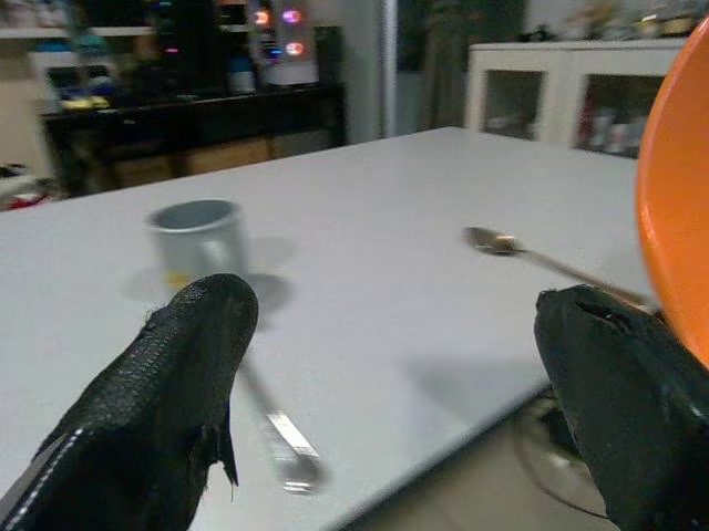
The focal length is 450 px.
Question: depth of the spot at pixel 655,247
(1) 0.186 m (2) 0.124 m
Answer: (1) 0.186 m

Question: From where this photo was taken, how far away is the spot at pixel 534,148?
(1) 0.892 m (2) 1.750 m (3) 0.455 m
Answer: (1) 0.892 m

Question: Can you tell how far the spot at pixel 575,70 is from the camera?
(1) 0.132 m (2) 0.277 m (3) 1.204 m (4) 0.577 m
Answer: (3) 1.204 m

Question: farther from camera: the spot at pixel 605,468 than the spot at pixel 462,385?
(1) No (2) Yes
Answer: (1) No

